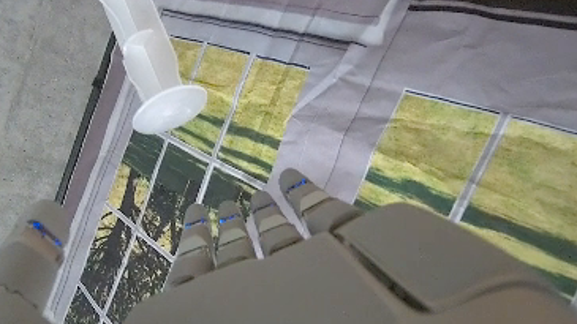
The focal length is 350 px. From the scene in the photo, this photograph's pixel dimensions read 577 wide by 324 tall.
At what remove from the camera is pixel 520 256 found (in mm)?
420

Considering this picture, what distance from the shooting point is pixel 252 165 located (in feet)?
2.031

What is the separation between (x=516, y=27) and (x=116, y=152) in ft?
2.522

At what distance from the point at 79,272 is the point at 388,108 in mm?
765

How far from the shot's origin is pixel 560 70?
467 mm

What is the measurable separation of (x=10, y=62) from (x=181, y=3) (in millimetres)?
430

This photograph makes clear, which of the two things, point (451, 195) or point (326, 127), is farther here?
point (326, 127)

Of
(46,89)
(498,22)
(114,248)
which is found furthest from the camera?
(46,89)

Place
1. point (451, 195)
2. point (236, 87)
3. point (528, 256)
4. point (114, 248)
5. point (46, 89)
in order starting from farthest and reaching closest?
point (46, 89)
point (114, 248)
point (236, 87)
point (451, 195)
point (528, 256)

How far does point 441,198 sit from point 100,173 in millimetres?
749

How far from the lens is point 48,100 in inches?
33.21

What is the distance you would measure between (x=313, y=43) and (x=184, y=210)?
366 mm

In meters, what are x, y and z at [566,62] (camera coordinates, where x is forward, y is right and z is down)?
(0.468, 0.300, -0.100)

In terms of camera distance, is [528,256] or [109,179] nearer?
[528,256]

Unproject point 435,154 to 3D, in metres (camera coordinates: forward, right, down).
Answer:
(0.487, 0.176, -0.008)

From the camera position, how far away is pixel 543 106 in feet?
1.515

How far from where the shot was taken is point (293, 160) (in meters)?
0.582

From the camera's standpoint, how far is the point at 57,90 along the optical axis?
858 mm

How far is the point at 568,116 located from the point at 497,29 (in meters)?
0.129

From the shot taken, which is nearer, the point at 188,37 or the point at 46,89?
the point at 188,37

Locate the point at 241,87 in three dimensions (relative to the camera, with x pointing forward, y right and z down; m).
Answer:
(0.661, -0.093, -0.126)

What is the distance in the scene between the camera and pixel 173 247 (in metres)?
0.662

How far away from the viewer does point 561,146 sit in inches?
17.43
